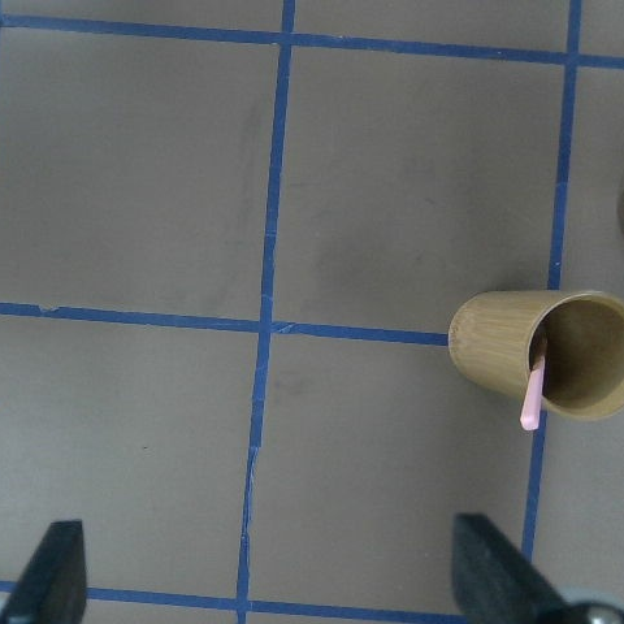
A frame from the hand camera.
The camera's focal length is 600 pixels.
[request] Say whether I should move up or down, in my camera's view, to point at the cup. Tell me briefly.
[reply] Needs to go up.
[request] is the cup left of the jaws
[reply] No
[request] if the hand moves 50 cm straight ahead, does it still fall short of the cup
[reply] No
